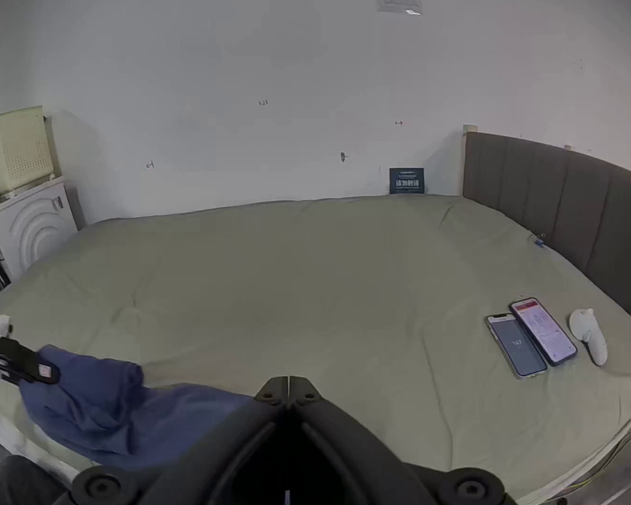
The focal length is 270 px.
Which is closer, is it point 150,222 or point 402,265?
point 402,265

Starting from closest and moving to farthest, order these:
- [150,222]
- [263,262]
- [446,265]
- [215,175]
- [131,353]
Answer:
[131,353] → [446,265] → [263,262] → [150,222] → [215,175]

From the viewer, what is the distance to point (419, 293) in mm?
510

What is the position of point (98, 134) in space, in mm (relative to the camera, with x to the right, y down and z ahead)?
(-1180, -674, 1059)

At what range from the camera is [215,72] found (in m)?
0.990

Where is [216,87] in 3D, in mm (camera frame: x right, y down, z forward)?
(-435, -762, 1023)

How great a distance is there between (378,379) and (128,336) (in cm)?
45.7

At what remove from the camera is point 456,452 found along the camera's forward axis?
0.764 ft

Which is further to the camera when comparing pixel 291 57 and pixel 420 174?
pixel 420 174

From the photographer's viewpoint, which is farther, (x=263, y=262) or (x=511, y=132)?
(x=511, y=132)

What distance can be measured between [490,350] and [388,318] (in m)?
0.191

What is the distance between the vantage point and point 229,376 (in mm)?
353

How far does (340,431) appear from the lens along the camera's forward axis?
0.214 ft

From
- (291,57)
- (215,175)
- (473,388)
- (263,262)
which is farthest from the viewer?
(215,175)

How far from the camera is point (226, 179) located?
1.215 m

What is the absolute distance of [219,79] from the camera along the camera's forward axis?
100.7 centimetres

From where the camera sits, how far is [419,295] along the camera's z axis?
1.664ft

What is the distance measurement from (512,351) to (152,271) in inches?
33.14

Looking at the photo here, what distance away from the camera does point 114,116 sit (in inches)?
40.46

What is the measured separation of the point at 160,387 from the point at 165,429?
0.097m

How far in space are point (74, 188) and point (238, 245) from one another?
1386 mm

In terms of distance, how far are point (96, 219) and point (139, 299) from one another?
48.89 inches

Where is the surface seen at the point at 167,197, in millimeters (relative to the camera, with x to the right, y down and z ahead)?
(-766, -296, 1240)
